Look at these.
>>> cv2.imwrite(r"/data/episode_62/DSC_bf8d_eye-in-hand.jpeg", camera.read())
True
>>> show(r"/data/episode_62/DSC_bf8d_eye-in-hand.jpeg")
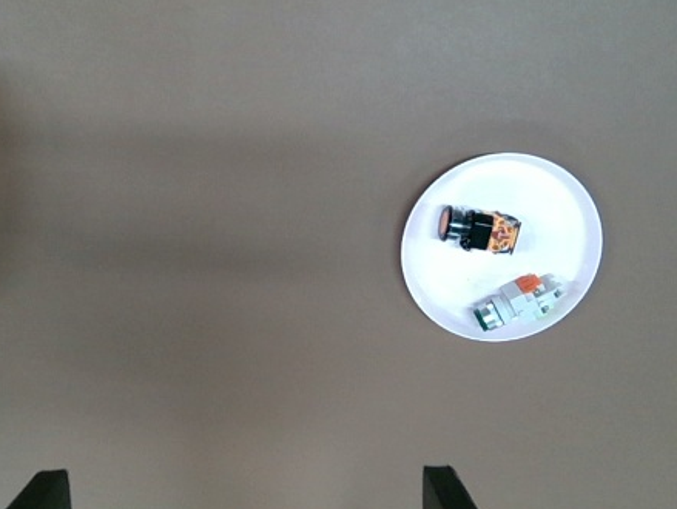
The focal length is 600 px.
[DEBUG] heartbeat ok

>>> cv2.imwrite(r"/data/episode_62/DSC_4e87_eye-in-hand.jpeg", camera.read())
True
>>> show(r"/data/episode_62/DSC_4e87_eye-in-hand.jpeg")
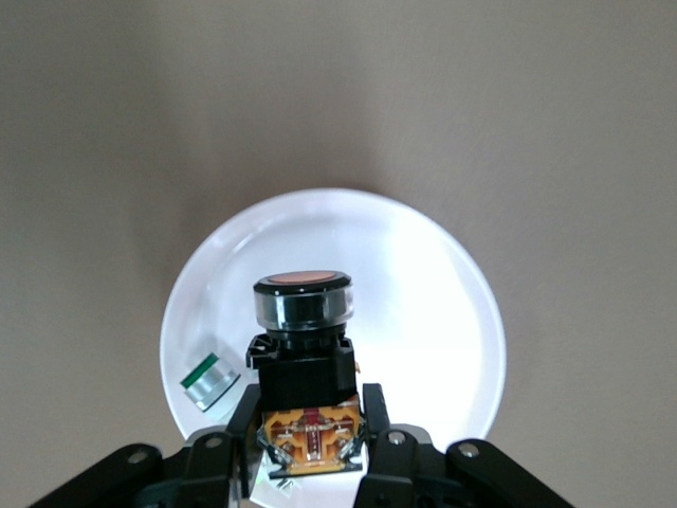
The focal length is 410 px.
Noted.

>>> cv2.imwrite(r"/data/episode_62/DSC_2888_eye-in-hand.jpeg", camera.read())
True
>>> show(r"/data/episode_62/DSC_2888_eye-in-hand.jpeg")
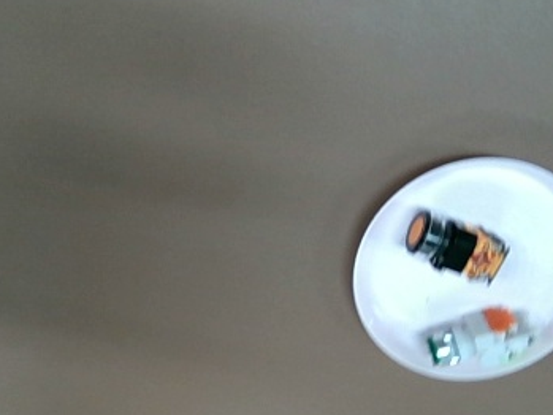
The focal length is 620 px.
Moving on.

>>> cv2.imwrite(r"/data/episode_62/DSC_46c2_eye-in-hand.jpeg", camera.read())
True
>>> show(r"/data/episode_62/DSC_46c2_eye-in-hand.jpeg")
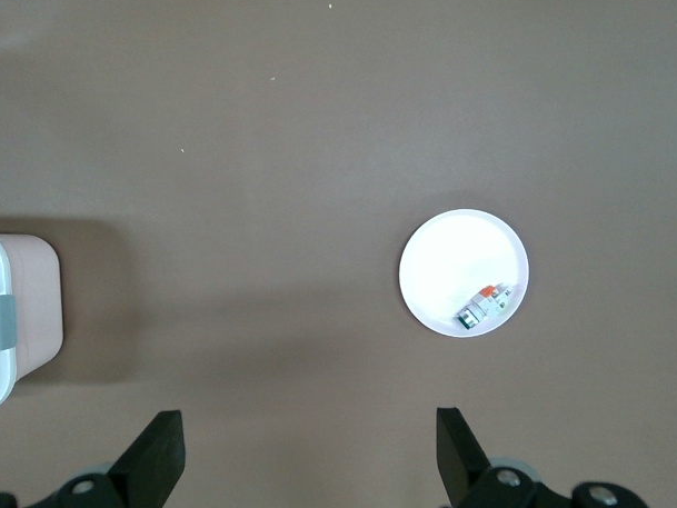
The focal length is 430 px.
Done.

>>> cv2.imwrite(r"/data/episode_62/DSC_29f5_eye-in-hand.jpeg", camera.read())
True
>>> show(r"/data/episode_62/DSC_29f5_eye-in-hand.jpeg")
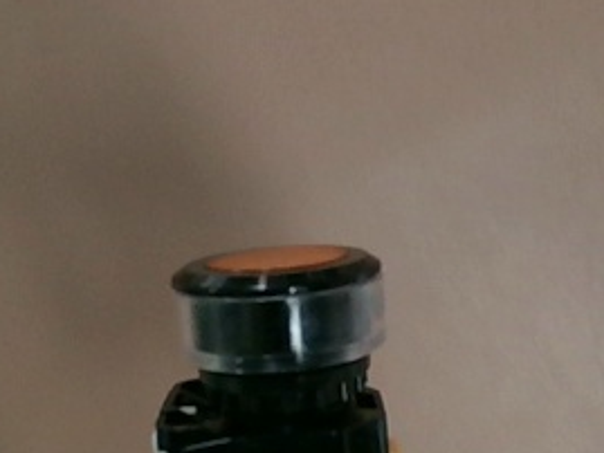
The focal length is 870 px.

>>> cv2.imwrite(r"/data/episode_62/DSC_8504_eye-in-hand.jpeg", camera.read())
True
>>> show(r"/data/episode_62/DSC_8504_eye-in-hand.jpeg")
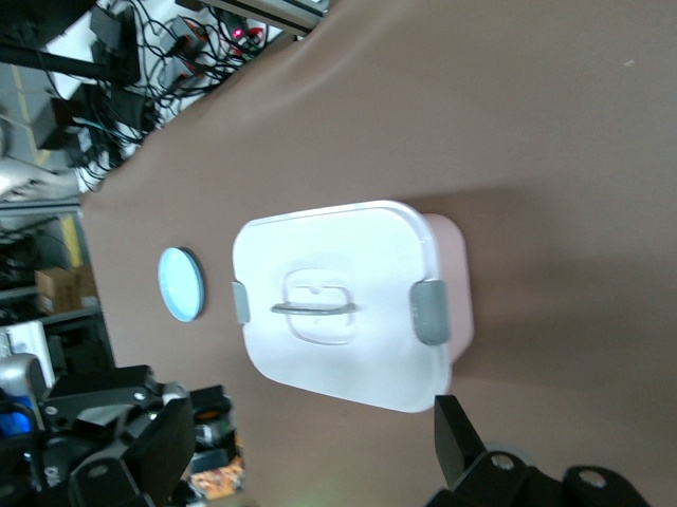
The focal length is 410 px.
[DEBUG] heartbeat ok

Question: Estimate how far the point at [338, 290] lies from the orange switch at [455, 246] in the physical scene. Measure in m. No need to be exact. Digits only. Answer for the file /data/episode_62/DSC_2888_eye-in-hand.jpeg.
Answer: 0.10

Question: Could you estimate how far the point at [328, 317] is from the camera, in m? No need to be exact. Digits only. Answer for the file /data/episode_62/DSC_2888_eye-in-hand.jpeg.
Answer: 0.51

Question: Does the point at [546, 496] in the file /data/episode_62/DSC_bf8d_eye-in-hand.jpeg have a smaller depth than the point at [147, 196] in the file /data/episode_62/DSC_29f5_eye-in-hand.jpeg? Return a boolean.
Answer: False

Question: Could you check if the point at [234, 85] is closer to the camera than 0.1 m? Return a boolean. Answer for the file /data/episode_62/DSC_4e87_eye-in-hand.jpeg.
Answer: False.

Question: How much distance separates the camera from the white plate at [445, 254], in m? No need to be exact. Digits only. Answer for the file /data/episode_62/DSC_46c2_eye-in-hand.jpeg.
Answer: 0.63

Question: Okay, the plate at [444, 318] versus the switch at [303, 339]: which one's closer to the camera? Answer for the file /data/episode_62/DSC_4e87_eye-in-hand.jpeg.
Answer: switch

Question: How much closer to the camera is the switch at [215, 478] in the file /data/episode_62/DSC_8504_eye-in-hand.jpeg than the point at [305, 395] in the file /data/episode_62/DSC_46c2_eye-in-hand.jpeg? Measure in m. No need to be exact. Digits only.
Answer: 0.36

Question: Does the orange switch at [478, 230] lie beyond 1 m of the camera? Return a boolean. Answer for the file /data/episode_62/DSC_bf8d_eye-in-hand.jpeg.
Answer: False.

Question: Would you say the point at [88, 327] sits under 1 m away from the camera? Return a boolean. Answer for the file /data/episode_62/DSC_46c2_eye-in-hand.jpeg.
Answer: True.

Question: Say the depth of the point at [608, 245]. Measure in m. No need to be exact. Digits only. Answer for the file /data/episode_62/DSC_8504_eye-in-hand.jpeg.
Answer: 0.44

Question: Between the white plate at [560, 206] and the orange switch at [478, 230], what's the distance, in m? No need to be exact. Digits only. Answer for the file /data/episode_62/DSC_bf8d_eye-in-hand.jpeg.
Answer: 0.08

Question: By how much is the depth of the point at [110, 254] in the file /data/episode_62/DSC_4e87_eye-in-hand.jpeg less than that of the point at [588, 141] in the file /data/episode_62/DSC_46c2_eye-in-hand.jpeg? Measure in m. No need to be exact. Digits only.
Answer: 0.38

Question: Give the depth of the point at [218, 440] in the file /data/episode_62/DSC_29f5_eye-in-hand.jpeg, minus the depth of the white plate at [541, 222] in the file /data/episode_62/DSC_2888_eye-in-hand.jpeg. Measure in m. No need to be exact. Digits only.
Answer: -0.33

